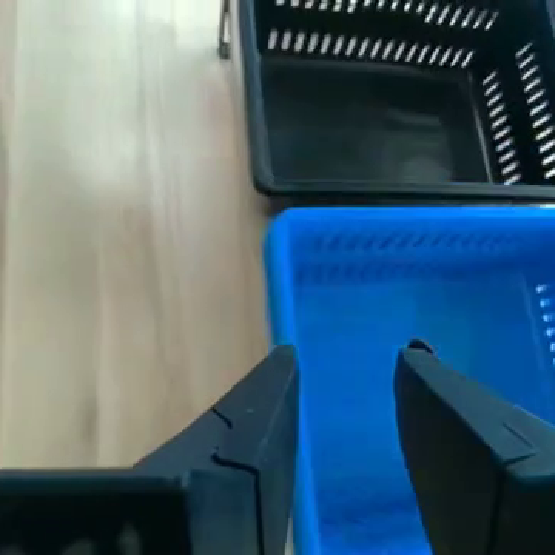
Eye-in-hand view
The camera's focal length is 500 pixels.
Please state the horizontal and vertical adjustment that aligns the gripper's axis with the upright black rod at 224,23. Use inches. 2.3 inches to the left, then 3.7 inches up.
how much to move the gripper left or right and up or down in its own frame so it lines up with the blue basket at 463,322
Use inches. 3.3 inches to the right, then 2.8 inches down.
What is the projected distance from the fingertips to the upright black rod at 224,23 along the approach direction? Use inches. Around 9.5 inches.
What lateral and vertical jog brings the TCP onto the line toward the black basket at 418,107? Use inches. 2.6 inches to the right, then 1.8 inches up.
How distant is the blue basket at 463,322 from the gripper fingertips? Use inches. Around 8.1 inches.
